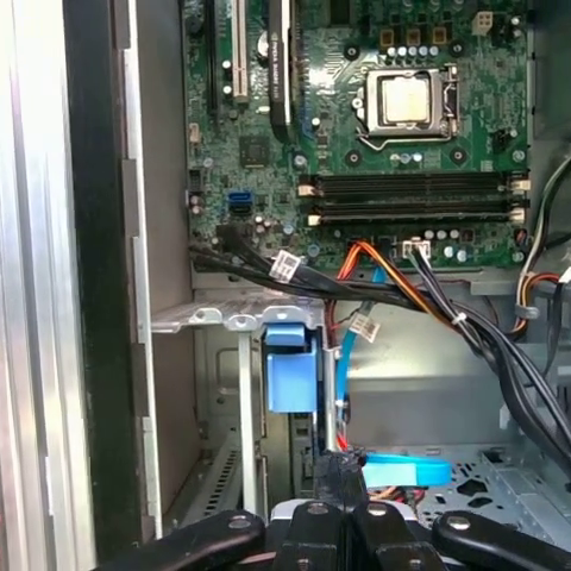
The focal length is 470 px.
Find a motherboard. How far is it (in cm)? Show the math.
Position in the image: (350, 119)
Opposite edges: (187, 135), (526, 135)
Apparent span = 526 - 187 = 339 px
True span ≈ 24.2 cm
Distance from the camera = focal length · true span / apparent span = 470 · 24.2 / 339 = 33.6 cm
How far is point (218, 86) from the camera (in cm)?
33.1
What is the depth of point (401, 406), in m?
0.37
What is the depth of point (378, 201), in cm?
33.7
